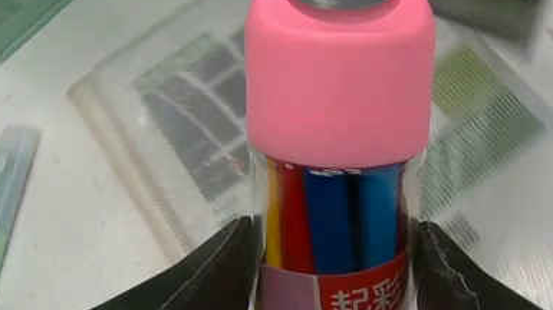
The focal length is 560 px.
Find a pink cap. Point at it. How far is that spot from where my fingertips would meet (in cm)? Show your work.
Where the fingertips would meet: at (335, 234), depth ≈ 14.9 cm
Pink cap: at (338, 78), depth ≈ 11.3 cm
Ahead = object depth - fingertip depth = 11.3 - 14.9 = -3.6 cm
Right of the fingertips ≈ 0.2 cm
Down from the fingertips ≈ -3.5 cm
Total distance = √(ahead² + right² + down²) = √((-3.6)² + 0.2² + (-3.5)²) = 5.0 cm
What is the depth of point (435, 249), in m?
0.120
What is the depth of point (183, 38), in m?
0.391
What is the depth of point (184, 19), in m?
0.395
